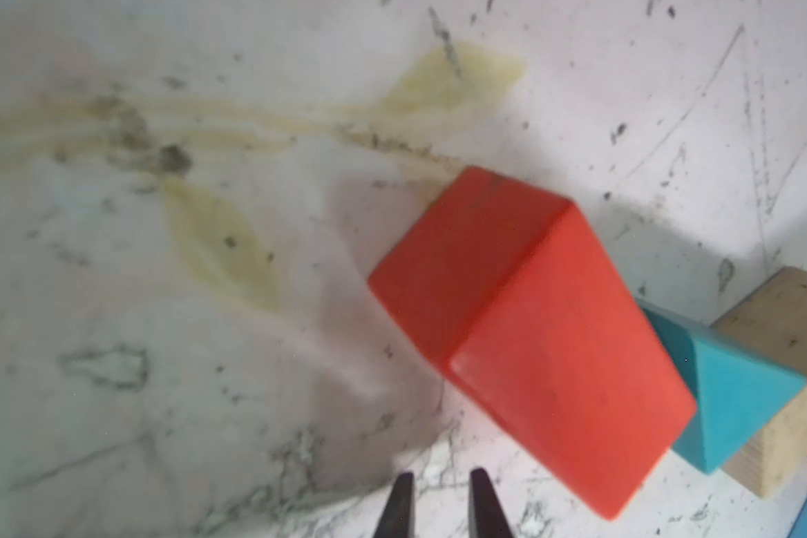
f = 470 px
which way in the cam pic up or down so the jaws face the red block at [505, 293] -> up
